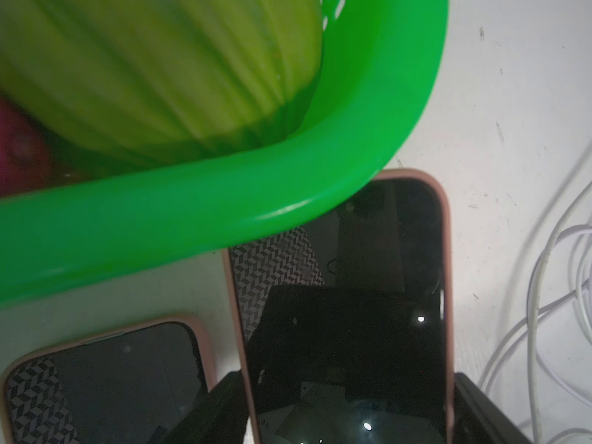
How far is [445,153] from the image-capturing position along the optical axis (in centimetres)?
17.7

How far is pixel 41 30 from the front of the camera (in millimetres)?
59

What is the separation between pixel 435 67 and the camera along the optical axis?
2.37 inches

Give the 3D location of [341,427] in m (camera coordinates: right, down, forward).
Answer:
(0.016, 0.067, 0.084)

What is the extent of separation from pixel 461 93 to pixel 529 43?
0.340 feet

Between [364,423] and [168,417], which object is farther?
[168,417]

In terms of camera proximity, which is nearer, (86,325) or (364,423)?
(364,423)

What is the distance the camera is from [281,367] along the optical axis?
88 mm

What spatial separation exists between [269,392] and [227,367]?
58 millimetres

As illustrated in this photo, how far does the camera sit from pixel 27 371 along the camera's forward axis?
0.376 ft

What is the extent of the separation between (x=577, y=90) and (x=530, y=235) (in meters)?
0.155

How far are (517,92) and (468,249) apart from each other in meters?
0.142

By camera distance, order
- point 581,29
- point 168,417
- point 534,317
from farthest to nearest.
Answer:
point 581,29, point 534,317, point 168,417

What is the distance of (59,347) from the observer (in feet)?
0.390

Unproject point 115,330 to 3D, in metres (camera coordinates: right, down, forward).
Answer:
(-0.083, 0.047, 0.124)

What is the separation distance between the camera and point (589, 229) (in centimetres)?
19.5

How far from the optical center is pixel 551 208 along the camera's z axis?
192 millimetres
